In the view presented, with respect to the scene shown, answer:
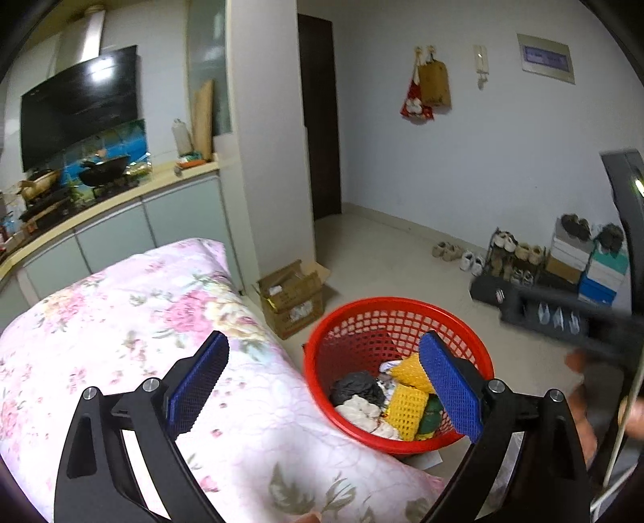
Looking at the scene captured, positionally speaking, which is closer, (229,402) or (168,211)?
(229,402)

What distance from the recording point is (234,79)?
65.7 centimetres

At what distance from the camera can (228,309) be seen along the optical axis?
28.7cm

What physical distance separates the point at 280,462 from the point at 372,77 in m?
2.267

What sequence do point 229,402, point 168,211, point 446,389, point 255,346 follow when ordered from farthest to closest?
point 168,211 → point 255,346 → point 229,402 → point 446,389

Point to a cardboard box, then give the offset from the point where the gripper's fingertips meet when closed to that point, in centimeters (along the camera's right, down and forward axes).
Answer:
(292, 298), offset (-12.5, 9.8, 92.1)

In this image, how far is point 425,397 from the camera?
0.231 meters

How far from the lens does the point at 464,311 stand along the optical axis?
1171mm

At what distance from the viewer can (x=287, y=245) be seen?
1127 mm

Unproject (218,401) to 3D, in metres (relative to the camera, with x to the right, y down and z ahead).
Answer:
(-0.089, 0.115, 0.178)

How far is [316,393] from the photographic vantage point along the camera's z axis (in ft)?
0.635

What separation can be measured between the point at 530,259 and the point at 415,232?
1.021 m

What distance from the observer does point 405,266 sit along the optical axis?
1.575 metres

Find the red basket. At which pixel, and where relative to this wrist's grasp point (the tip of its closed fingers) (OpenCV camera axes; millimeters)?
(322, 354), offset (1, 60, 128)

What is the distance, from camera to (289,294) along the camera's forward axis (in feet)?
3.414

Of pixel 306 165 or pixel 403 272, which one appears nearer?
pixel 306 165

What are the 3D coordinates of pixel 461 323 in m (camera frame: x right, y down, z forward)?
(0.173, 0.070, 0.267)

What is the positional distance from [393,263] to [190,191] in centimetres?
128.4

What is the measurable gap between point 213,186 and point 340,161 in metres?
1.558
